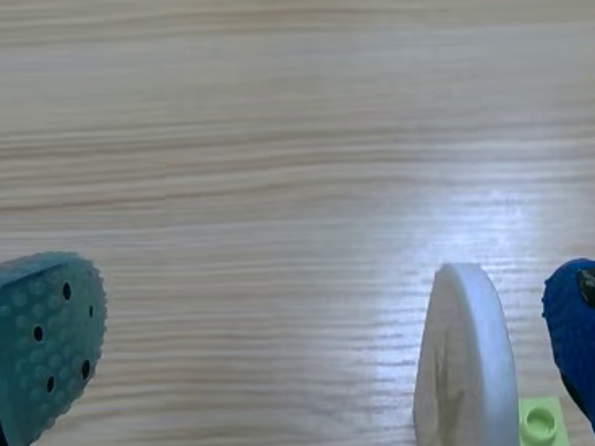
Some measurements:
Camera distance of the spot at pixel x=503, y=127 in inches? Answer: 9.6 inches.
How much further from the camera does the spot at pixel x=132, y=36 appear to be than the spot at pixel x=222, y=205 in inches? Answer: 2.1 inches.
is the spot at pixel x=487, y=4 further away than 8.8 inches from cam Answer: Yes.
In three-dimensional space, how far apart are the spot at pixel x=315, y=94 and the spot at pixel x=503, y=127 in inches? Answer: 3.0 inches.
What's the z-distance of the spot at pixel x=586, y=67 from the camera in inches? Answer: 10.1 inches.
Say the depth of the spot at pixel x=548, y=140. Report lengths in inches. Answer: 9.4 inches.
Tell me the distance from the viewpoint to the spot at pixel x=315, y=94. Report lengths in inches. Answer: 10.4 inches.
